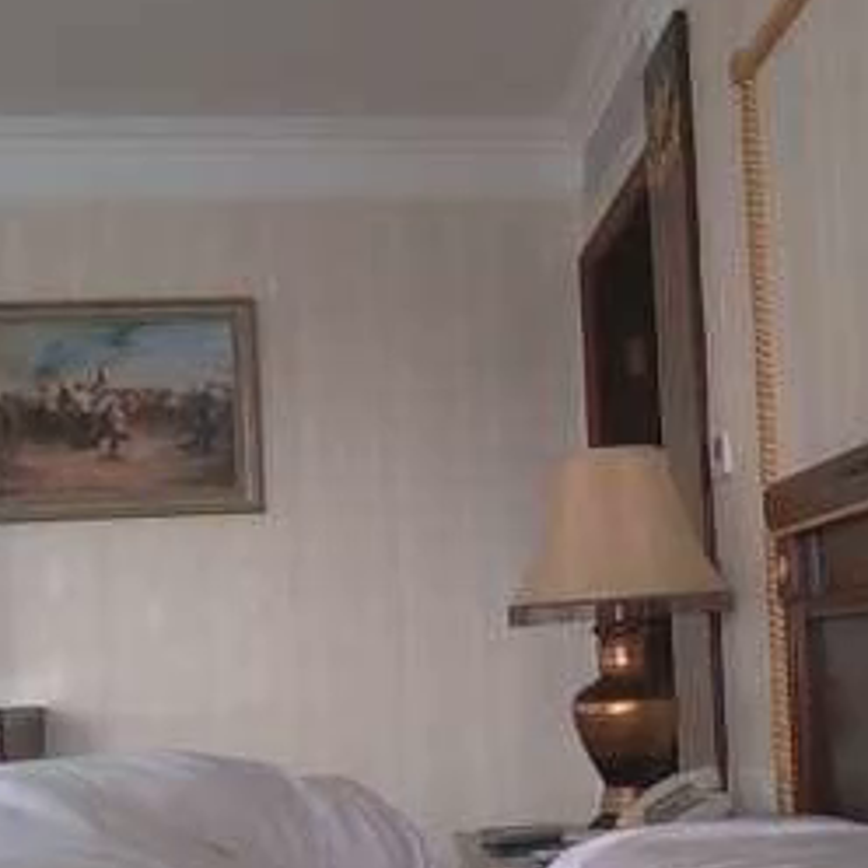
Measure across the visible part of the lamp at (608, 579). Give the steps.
Actual size: about 57.9 cm
Endpoints: (561, 466), (678, 747)
Size in the image = sqrt((678 - 561)^2 + (747 - 466)^2) = 304 px
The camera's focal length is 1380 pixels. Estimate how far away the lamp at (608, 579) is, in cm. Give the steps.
Depth = focal length * actual size / size in the image = 1380 * 57.9 / 304 = 262.8 cm
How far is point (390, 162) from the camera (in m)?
3.906
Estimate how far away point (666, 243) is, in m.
2.939
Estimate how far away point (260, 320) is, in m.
3.840
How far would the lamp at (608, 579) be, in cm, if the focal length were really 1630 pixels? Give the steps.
Depth = focal length * actual size / size in the image = 1630 * 57.9 / 304 = 310.5 cm
